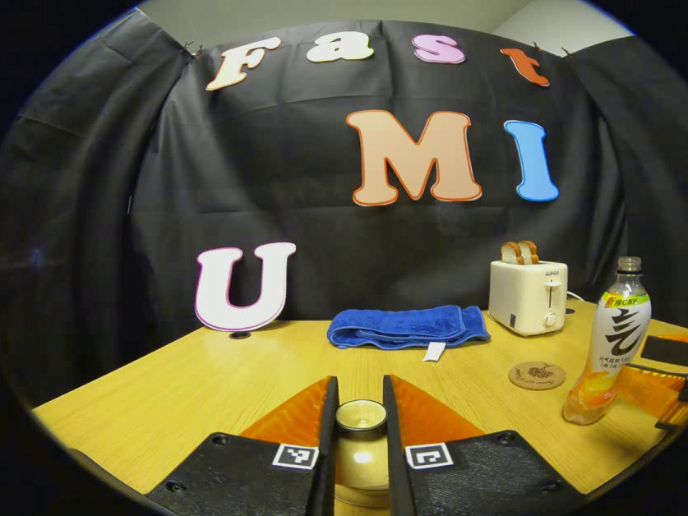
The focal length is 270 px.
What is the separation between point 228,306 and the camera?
2.208 feet

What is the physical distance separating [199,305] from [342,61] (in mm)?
1022

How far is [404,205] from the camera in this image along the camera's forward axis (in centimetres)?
70.4

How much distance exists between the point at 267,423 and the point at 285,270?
27.39 inches

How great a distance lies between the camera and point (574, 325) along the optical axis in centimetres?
43.4

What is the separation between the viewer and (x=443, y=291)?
0.724 m

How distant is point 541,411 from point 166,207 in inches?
42.03

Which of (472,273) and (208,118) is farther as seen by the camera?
(208,118)

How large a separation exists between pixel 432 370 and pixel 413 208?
0.494 m

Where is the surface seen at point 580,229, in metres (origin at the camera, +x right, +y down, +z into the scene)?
(0.797, -0.114, 0.618)

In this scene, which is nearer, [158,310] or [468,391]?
[468,391]

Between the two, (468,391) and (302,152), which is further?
(302,152)

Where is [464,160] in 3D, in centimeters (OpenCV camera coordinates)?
(34.4, -32.5, 66.2)

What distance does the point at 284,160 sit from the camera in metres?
0.760

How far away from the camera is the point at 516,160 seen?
643 mm

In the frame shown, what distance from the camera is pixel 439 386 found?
1.037 feet

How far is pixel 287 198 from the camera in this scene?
781mm

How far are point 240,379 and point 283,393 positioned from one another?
90 mm

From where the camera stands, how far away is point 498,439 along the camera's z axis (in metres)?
0.053

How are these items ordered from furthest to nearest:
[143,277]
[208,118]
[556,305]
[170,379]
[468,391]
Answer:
[208,118]
[143,277]
[556,305]
[170,379]
[468,391]

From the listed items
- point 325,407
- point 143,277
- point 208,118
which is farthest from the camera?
point 208,118

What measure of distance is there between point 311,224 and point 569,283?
2.929 ft

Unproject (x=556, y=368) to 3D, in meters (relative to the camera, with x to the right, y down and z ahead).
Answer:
(0.328, 0.198, 0.275)
